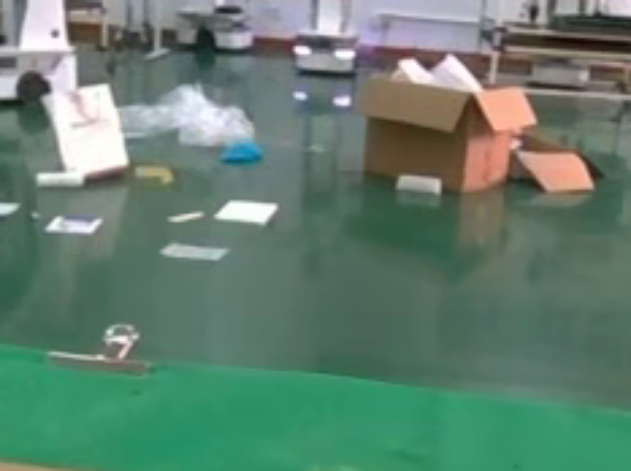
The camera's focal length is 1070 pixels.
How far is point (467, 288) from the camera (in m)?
3.36
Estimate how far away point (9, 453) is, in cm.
63.7
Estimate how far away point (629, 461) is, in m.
0.68
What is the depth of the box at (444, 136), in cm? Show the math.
Actual span ≈ 57.4 cm
Endpoints: (369, 130), (510, 143)
Span in pixels = √((510 - 369)² + (143 - 130)²) = 142 px
Distance = focal length · actual span / span in pixels = 1070 · 57.4 / 142 = 432.5 cm
